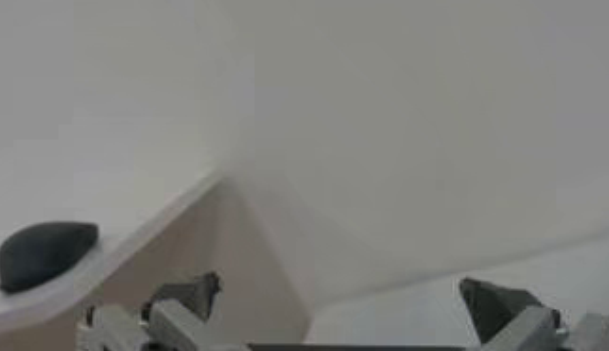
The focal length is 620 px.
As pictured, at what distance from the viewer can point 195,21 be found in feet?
2.311

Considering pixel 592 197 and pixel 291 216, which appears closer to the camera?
pixel 592 197

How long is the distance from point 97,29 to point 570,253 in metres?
0.599

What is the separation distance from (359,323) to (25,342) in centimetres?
50.4

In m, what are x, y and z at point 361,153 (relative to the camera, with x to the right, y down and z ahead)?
(0.066, -0.026, 0.716)

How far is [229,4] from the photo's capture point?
0.690 meters

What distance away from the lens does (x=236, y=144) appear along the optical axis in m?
0.743

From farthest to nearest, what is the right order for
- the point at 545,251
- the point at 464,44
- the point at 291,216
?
the point at 291,216 → the point at 545,251 → the point at 464,44

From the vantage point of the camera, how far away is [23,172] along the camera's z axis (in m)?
0.816

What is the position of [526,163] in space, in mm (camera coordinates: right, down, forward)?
(247, -14, 682)

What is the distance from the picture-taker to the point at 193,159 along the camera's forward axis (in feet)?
2.496

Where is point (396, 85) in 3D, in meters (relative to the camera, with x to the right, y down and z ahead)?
(0.103, -0.100, 0.682)

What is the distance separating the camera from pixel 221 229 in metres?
0.784

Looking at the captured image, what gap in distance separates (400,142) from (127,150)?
33.7cm

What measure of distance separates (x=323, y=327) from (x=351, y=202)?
14.6cm

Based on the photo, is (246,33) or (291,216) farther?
(291,216)

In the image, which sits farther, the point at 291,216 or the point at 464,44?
the point at 291,216

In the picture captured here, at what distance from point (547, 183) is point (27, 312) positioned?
53.0 cm

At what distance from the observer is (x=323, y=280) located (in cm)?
77.7

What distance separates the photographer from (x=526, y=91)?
65.8cm

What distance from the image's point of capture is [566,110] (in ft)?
2.150

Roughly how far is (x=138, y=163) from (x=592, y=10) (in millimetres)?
549

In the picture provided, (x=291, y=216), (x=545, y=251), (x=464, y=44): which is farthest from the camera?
(x=291, y=216)
